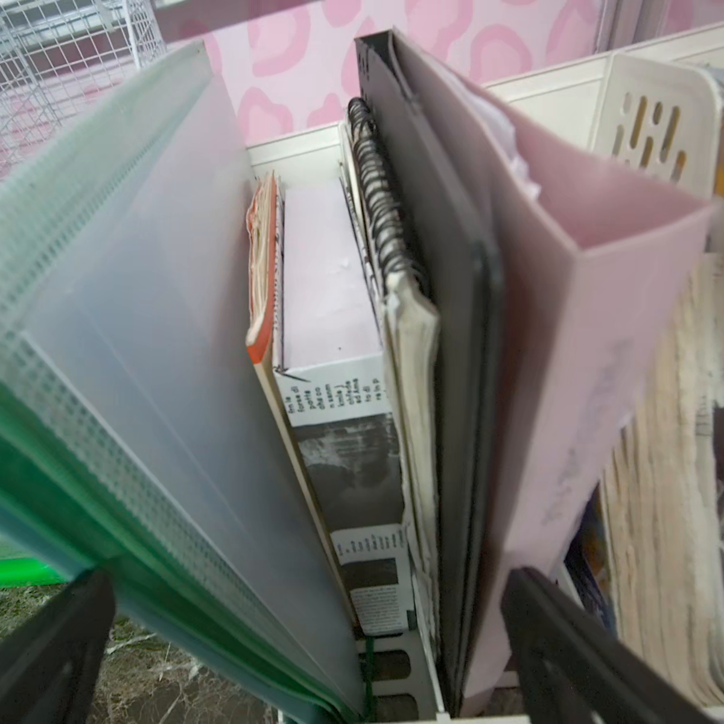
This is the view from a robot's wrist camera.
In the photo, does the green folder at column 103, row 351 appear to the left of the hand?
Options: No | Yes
Yes
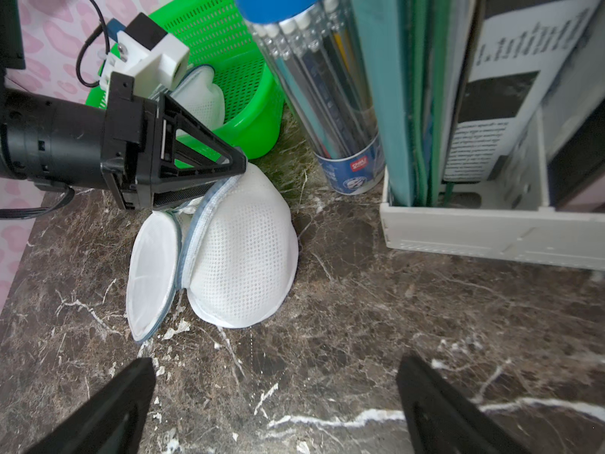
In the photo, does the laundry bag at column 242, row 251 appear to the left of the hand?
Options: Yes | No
Yes
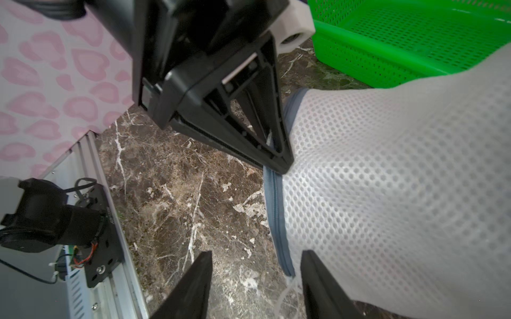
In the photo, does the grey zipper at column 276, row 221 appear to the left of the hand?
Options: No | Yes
No
